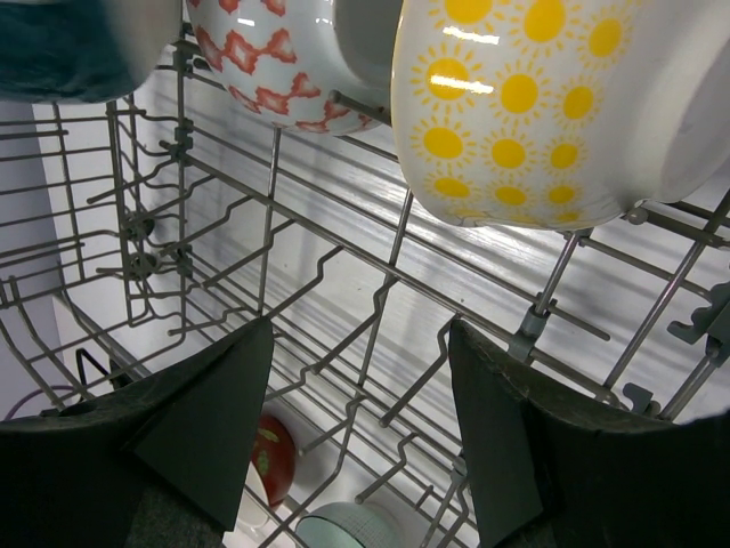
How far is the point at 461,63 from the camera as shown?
0.099 meters

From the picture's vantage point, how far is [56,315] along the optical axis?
788 millimetres

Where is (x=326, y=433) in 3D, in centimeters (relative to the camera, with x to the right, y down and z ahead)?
(-4.3, 14.3, 39.8)

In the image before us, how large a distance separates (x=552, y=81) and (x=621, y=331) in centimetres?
17.9

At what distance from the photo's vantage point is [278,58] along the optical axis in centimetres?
15.6

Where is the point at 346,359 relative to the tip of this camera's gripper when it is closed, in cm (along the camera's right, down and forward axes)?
(-1.8, 5.1, 21.2)

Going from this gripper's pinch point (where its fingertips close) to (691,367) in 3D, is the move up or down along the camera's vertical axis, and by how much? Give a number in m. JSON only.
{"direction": "down", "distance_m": 0.028}

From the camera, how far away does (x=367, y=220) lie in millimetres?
306

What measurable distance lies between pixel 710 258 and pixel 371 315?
20.1 cm

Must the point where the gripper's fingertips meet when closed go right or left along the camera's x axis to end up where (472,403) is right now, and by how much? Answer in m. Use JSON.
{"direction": "right", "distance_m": 0.029}

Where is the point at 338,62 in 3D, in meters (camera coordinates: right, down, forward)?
(-0.013, -0.072, 0.154)

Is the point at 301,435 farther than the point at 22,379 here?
No

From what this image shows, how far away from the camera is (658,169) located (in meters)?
0.104

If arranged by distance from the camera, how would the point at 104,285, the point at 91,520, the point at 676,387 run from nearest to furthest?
the point at 91,520 → the point at 676,387 → the point at 104,285

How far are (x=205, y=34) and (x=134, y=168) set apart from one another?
1.049 ft

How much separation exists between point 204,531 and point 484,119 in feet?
0.356

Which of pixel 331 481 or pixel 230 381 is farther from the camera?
pixel 331 481

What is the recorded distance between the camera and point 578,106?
0.311 feet

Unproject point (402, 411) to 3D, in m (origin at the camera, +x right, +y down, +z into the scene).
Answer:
(0.021, 0.106, 0.343)

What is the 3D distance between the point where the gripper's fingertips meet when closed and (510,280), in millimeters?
138

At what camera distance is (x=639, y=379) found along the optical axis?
23.3cm

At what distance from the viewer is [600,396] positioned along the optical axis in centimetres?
20.7

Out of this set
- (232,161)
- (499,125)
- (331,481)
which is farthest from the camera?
(331,481)

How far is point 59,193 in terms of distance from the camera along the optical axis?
62.0cm

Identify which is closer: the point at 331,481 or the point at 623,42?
the point at 623,42

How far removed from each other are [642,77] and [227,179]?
0.319 m
